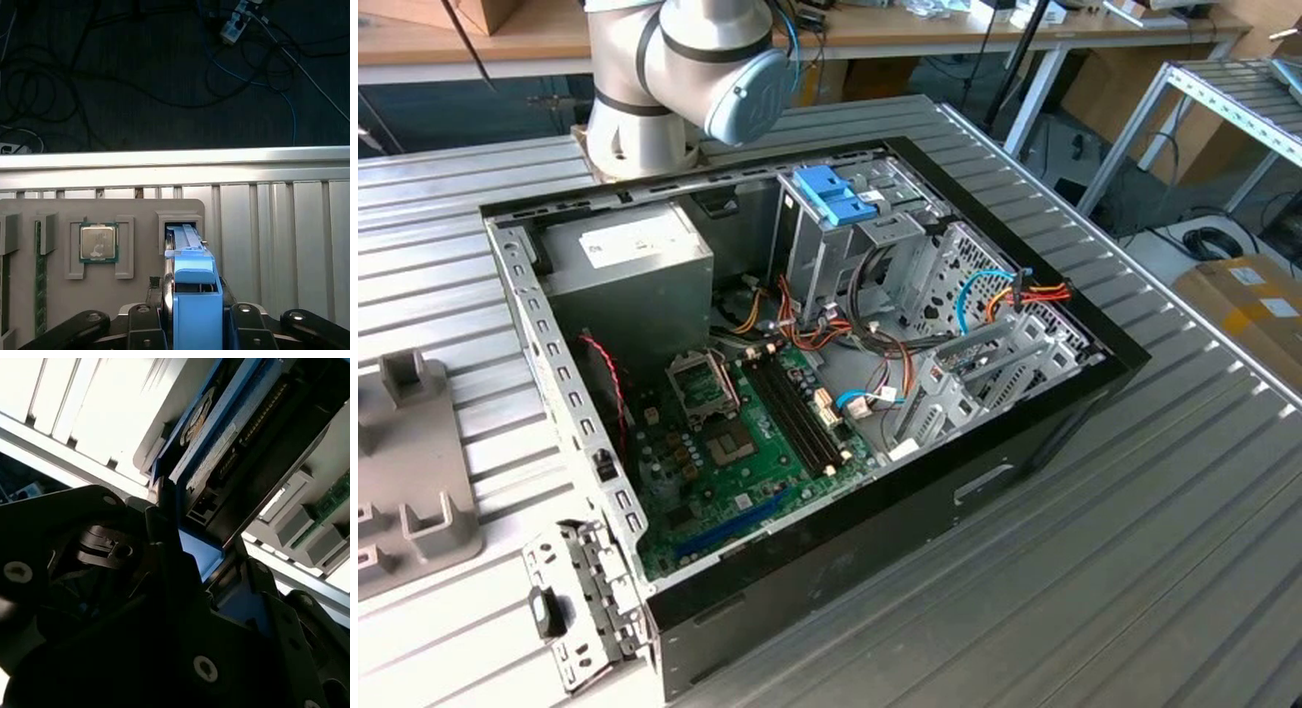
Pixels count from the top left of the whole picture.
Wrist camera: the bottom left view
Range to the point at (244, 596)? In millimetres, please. Approximately 113 millimetres.
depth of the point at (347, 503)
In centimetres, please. Approximately 29.0 centimetres.
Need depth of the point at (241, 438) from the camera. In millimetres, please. Approximately 119 millimetres.
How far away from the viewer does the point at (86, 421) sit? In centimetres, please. Approximately 27.1 centimetres.
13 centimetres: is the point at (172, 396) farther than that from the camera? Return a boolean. True
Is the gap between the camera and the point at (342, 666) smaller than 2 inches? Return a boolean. False
